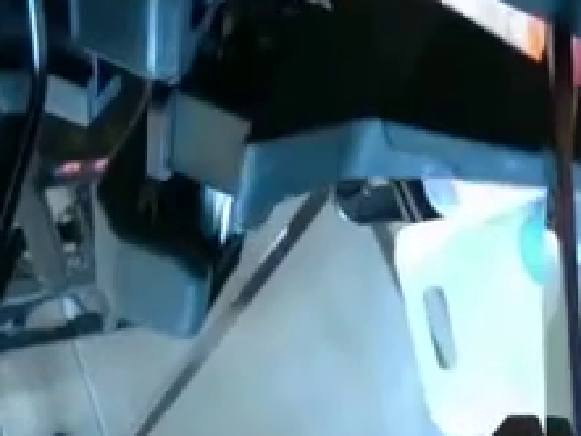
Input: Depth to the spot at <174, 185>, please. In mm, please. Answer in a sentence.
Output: I'd say 180 millimetres.
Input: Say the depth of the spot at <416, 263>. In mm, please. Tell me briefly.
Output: 559 millimetres or so.
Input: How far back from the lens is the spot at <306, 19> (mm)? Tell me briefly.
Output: Roughly 167 millimetres.
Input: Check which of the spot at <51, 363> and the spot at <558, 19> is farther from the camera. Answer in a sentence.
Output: The spot at <51, 363> is the farther one.
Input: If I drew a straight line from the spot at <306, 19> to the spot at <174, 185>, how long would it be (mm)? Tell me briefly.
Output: Close to 42 millimetres.
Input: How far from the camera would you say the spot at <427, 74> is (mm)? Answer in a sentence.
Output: It's about 161 millimetres away.
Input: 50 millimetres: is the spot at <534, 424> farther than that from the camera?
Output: yep
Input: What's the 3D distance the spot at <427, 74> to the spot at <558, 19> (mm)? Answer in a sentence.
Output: It comes to 34 millimetres.
